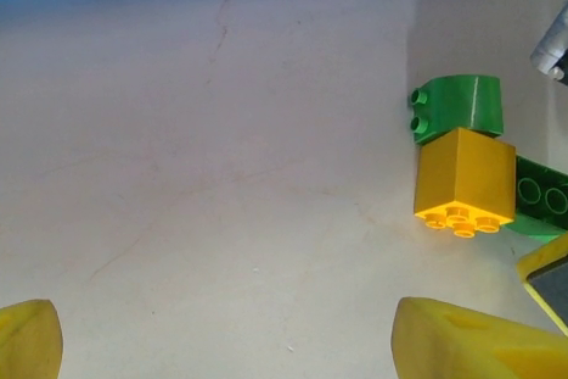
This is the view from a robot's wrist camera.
Pushing the yellow brick at pixel (465,191) leftward: does that bring it nearer the image centre?
Answer: Yes
In the camera's view, would moving the gripper a little to the left bring it sideways nearer to the yellow brick at pixel (465,191)?
Answer: No
